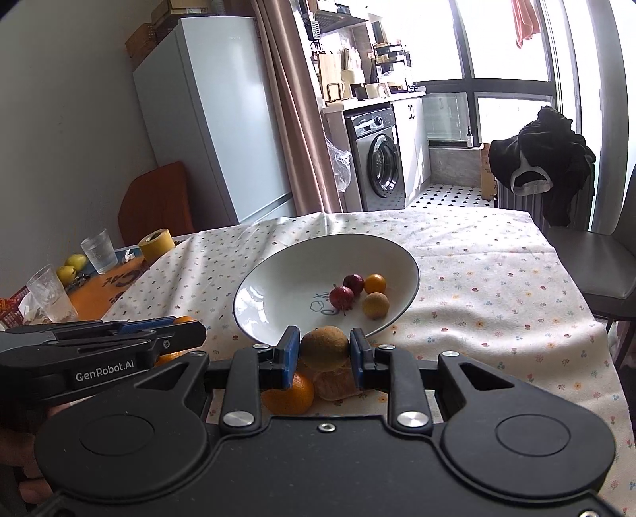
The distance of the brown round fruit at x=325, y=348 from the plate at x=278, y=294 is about 24 centimetres.
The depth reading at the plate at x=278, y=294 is 36 centimetres.
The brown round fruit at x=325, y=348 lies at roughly 13 centimetres from the camera.
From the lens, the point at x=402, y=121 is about 205 centimetres away.
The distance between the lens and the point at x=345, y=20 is 169 centimetres.
